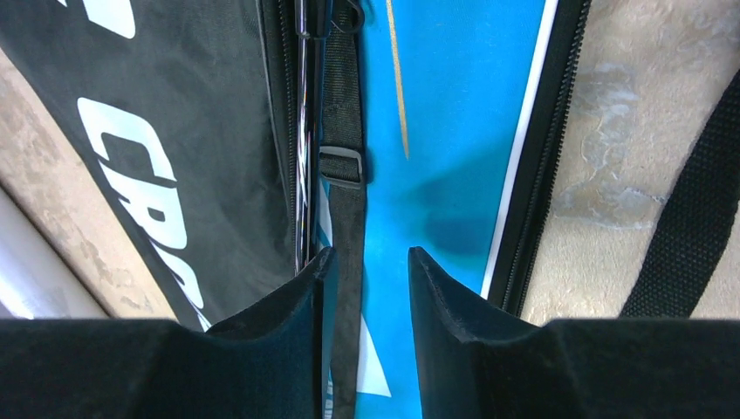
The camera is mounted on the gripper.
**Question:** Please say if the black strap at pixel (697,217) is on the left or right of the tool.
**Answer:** right

